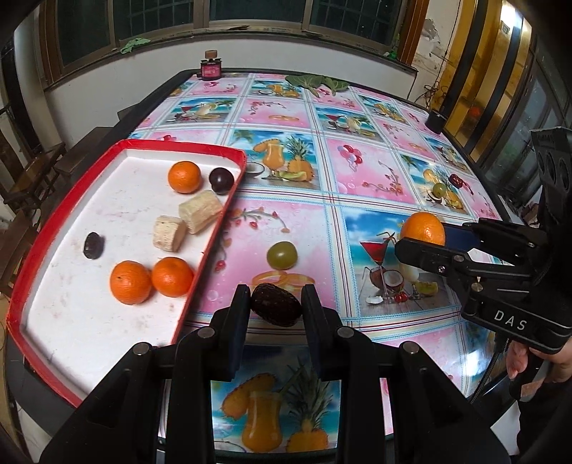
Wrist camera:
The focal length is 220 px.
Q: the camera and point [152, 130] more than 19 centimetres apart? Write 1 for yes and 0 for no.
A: 1
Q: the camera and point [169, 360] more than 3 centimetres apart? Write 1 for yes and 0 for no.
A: 1
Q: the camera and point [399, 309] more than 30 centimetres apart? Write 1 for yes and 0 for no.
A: 0
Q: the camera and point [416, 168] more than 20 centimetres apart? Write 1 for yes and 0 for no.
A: 1
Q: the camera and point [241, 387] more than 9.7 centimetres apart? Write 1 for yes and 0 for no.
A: 1
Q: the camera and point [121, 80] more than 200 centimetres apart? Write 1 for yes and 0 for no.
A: 0
